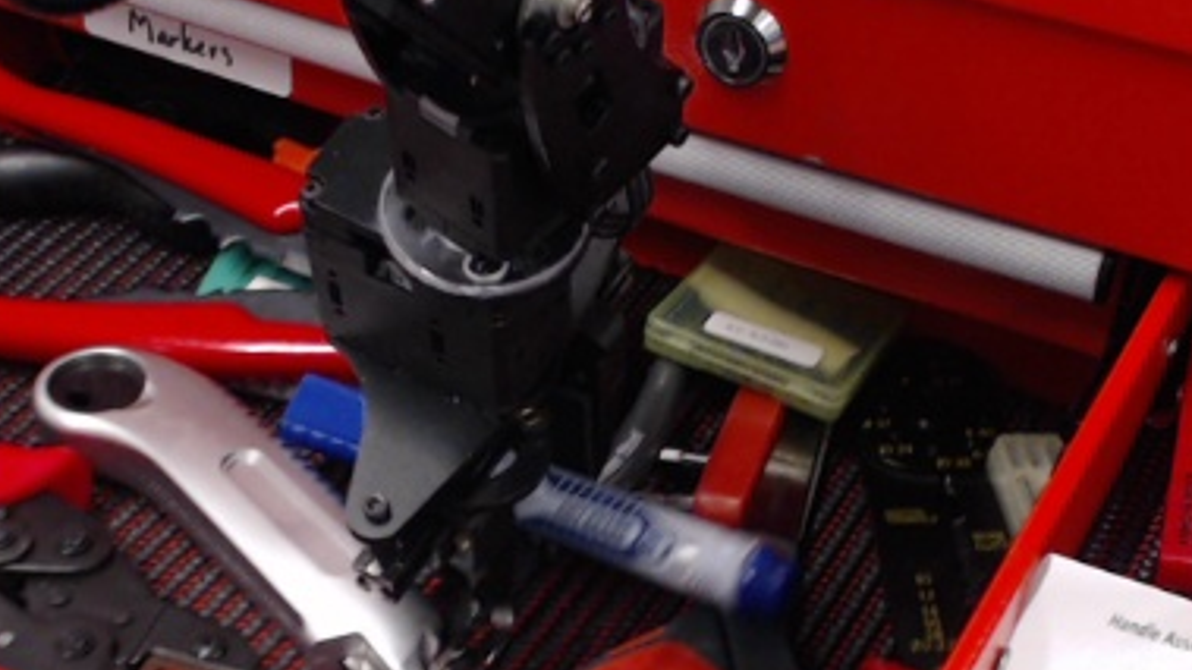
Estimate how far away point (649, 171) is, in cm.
34.3
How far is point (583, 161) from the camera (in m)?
0.320
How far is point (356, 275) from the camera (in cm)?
36.3
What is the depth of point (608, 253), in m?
0.404
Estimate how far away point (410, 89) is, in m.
0.320
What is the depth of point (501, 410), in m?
0.376
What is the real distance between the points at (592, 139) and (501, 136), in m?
0.015
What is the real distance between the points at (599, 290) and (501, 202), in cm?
7.7
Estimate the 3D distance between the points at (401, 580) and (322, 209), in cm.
7.6
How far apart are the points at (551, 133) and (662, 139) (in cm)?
3.9
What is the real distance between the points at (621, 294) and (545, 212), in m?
0.094
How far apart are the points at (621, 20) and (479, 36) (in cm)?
3.1
